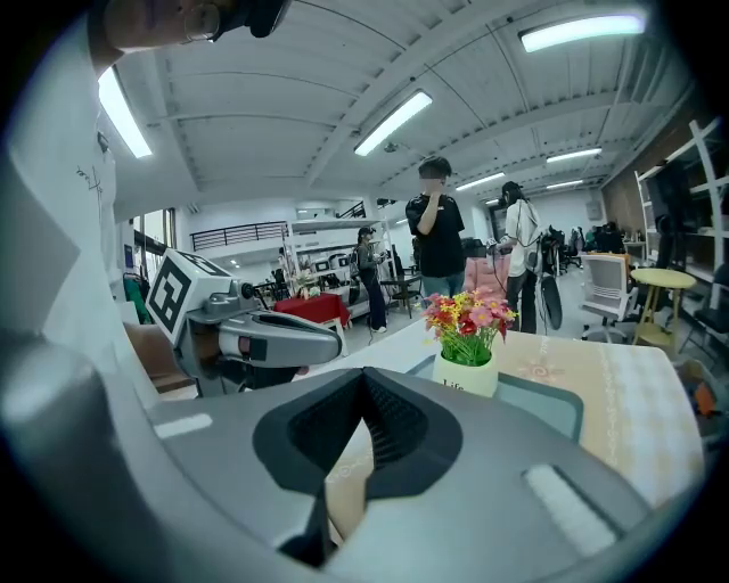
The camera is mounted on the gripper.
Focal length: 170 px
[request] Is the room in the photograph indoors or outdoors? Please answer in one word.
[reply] Indoors
[request] Figure out whether point <347, 181> or point <263, 350> is nearer the camera.
[reply] point <263, 350>
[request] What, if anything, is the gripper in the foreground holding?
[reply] The gripper in the foreground is not holding anything.
[request] Depth reading at point <306, 288>?
[reply] roughly 1.98 meters
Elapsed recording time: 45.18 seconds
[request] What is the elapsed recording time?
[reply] The elapsed recording time is 45.18 seconds.
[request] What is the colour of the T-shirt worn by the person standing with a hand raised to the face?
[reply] Black
[request] Identify whichever of point <419, 292> and the red-covered table @ <310, 306> lies farther from the camera.
[reply] point <419, 292>
